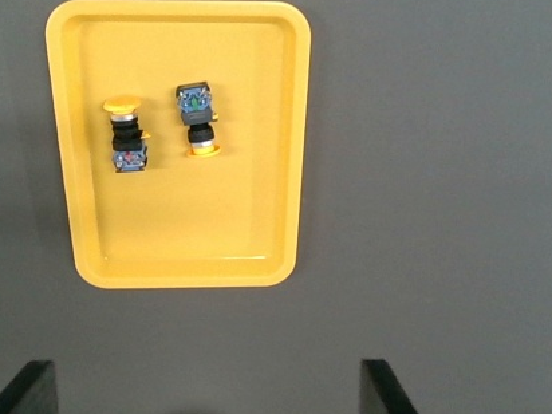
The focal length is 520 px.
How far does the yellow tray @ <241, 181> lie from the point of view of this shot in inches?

24.3 inches

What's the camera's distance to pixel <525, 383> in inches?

32.0 inches

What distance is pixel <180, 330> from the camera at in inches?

27.5 inches

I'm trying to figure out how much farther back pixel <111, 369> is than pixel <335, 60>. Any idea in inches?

5.6 inches

